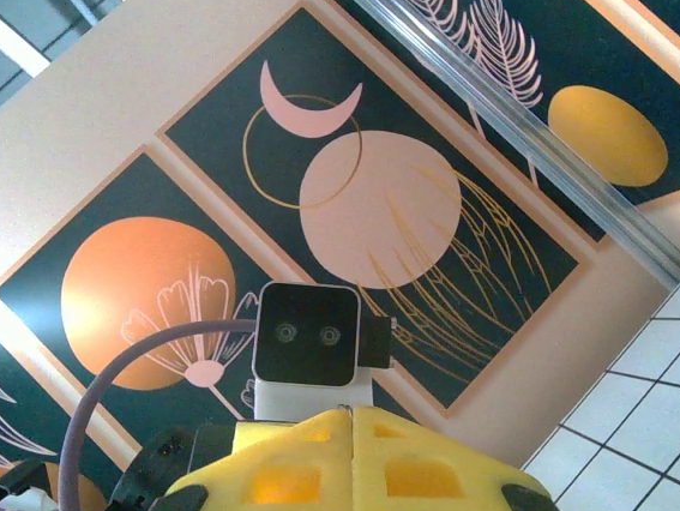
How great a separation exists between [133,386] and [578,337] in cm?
67.3

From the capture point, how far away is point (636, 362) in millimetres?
610

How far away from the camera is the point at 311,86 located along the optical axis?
2.497 feet

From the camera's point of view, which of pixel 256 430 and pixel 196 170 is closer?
pixel 256 430

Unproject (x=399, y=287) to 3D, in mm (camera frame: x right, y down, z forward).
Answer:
(92, 49, 726)

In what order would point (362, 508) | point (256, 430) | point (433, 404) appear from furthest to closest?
1. point (433, 404)
2. point (256, 430)
3. point (362, 508)

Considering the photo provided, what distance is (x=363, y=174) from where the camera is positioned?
74.8 cm

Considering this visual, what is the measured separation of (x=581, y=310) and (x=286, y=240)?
1.529 feet

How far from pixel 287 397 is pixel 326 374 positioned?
0.018 metres

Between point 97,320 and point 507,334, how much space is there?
619mm

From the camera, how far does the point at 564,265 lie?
0.731 metres

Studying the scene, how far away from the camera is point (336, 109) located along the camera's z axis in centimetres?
75.8

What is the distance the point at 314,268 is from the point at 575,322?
0.407 m

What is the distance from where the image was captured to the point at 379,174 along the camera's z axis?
2.455 feet

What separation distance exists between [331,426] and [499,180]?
0.729m

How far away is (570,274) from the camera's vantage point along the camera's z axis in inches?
28.72

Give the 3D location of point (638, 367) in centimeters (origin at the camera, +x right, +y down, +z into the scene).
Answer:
(38.4, 14.4, 60.1)

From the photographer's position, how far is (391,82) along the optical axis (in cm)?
76.5

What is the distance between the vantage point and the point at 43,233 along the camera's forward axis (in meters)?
0.718

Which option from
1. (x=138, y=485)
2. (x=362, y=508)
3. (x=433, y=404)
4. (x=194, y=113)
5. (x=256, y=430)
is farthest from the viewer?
(x=194, y=113)

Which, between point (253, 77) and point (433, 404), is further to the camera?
point (253, 77)

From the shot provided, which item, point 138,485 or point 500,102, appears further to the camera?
point 500,102

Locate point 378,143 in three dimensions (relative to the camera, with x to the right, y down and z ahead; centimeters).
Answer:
(6.1, -17.8, 75.4)
